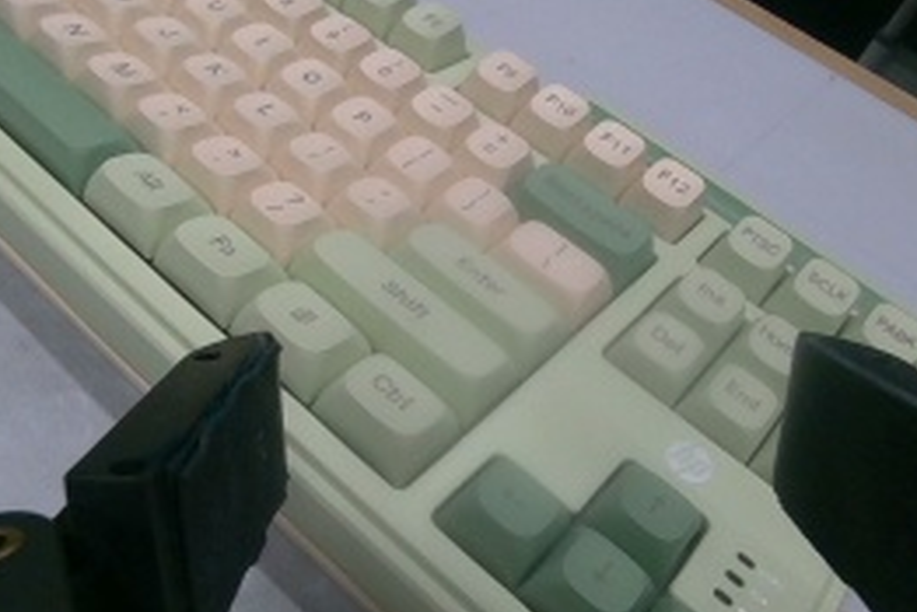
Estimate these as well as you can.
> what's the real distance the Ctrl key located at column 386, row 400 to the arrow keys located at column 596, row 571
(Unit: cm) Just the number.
4.7
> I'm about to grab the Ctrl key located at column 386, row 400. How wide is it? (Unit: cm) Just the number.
2.3
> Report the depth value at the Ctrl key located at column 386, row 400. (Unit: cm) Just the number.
13.8
